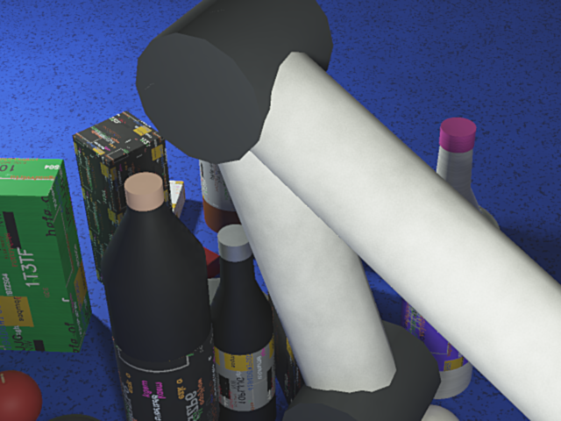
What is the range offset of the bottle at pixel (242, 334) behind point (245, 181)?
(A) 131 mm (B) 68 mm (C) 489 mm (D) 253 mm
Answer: D
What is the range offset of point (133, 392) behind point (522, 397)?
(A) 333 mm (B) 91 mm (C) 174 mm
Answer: A
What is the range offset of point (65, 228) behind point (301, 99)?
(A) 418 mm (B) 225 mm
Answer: A
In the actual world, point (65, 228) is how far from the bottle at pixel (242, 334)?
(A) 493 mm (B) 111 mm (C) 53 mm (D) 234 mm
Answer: D
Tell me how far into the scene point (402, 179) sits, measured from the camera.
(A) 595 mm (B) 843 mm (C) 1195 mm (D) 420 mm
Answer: A
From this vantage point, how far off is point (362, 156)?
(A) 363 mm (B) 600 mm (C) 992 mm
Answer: B
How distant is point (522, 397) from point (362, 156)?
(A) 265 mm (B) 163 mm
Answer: B
